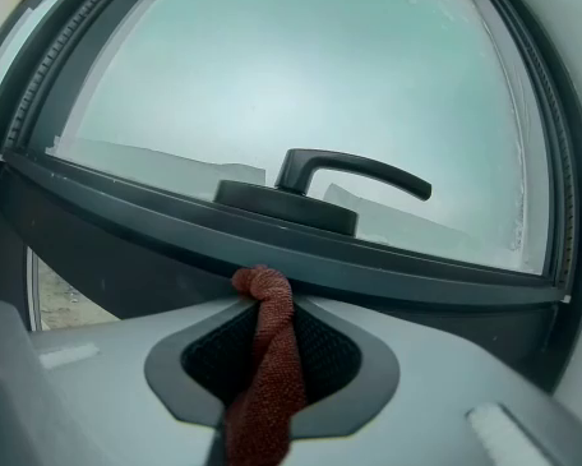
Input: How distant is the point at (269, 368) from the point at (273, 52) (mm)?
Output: 290 millimeters.
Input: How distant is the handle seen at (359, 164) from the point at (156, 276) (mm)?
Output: 173 millimeters.
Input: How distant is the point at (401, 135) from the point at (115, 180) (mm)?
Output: 284 millimeters.
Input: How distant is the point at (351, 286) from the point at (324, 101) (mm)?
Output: 186 millimeters.
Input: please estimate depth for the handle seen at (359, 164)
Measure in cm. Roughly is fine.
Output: 14 centimeters.
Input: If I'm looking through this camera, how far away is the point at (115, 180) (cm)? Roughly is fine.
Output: 12 centimeters.
